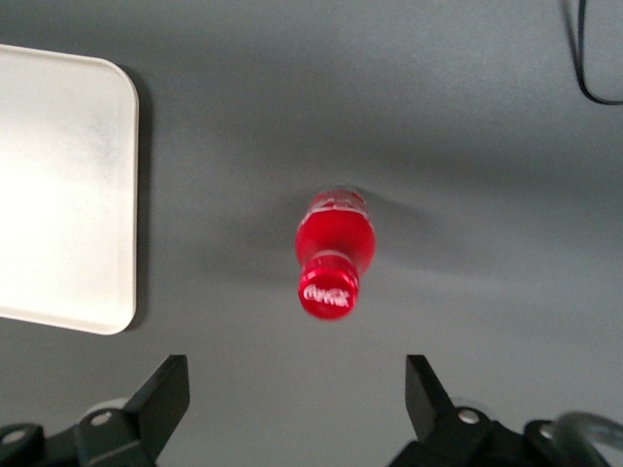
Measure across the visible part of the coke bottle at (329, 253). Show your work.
Actual size: about 4.7 cm
Edge pixels: (296, 253), (373, 253)
Size in pixels = 373 - 296 = 77 px
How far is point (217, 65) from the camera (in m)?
0.318
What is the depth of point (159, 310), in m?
0.383
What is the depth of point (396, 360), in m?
0.374
